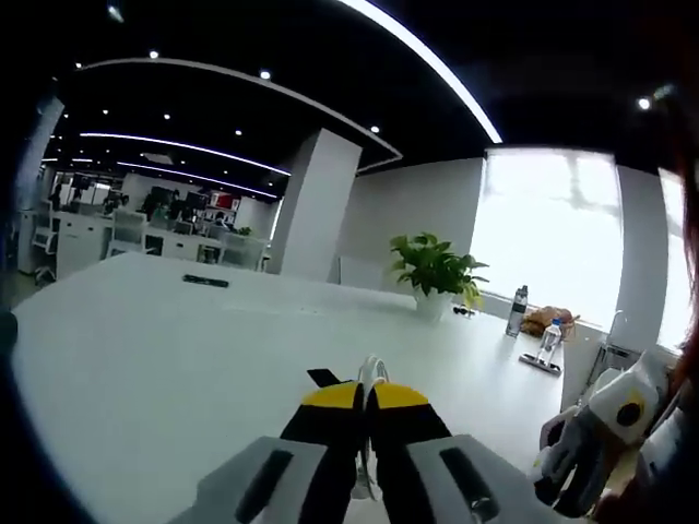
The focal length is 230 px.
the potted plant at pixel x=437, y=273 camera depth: 87.6 cm
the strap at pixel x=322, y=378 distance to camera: 29.0 cm
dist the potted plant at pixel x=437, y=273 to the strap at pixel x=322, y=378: 70.2 cm
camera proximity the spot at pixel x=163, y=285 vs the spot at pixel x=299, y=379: the spot at pixel x=299, y=379
